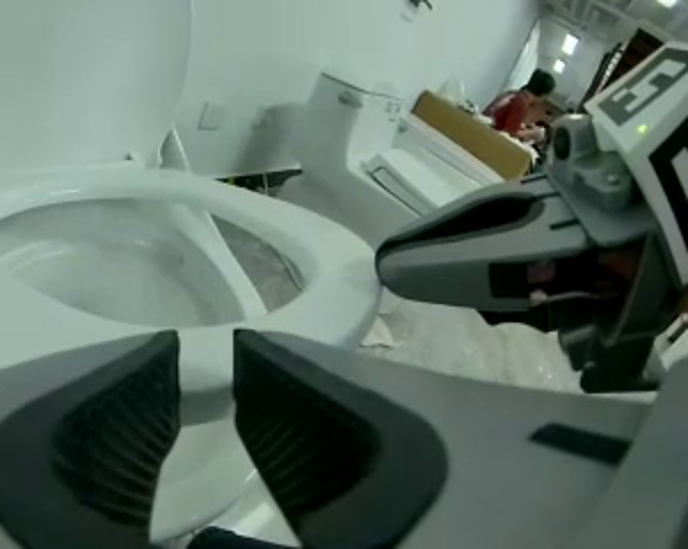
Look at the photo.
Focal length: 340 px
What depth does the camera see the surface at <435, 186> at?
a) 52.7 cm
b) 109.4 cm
b
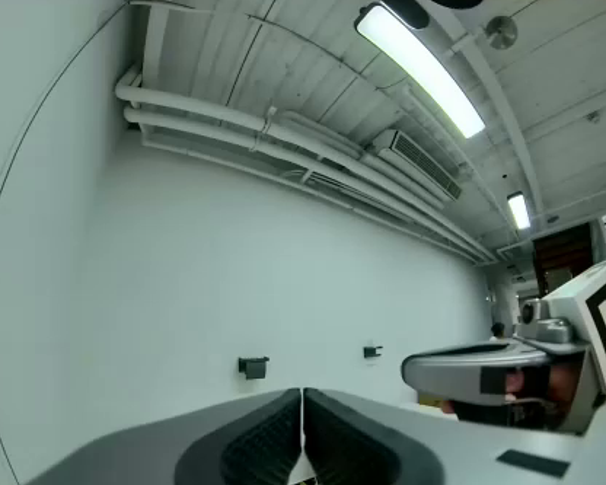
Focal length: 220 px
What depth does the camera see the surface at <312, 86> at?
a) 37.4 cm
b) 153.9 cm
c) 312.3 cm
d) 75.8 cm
b
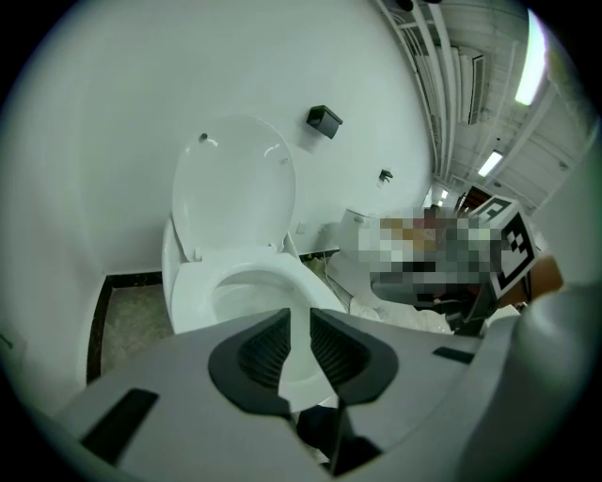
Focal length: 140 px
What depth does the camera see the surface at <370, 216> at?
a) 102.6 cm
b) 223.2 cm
a
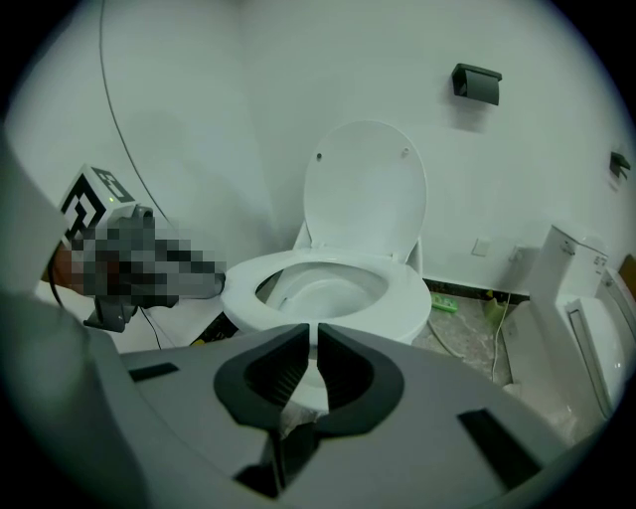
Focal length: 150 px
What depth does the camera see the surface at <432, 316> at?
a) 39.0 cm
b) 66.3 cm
b
